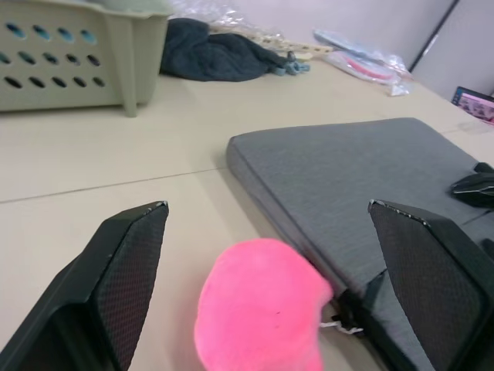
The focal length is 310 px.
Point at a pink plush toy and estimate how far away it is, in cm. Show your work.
Position in the image: (263, 299)
Opposite edges: (198, 304), (323, 304)
Apparent size = 323 − 198 = 125 px
Actual size ≈ 8.0 cm
Depth = focal length × actual size / apparent size = 310 × 8.0 / 125 = 19.8 cm
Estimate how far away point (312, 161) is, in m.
0.309
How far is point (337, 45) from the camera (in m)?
0.813
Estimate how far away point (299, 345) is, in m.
0.169
